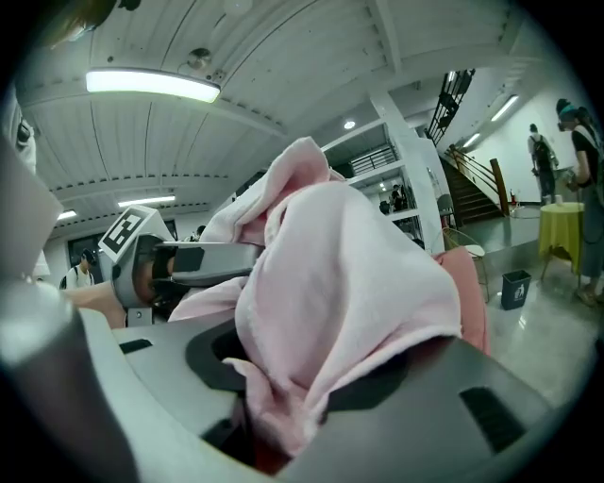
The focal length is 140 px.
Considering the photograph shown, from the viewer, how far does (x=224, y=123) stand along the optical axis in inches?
60.85

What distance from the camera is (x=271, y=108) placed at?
1582 mm

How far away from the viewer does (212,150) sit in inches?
79.32

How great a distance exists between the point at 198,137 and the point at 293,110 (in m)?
1.481

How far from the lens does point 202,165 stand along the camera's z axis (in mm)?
2294

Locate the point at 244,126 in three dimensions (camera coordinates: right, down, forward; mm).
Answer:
(-855, -1692, 1773)

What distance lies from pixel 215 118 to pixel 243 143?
0.766m

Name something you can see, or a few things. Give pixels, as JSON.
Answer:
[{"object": "cloth", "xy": [340, 284]}]

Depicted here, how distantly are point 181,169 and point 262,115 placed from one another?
183.3 centimetres

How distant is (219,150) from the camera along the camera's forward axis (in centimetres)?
208.9

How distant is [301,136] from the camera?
6.602ft

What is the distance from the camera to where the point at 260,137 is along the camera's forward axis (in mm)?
2102

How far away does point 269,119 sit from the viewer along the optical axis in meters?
1.778

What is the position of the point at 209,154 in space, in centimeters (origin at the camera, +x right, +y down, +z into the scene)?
(-162.2, -148.8, 207.8)

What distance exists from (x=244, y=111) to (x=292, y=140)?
897 millimetres
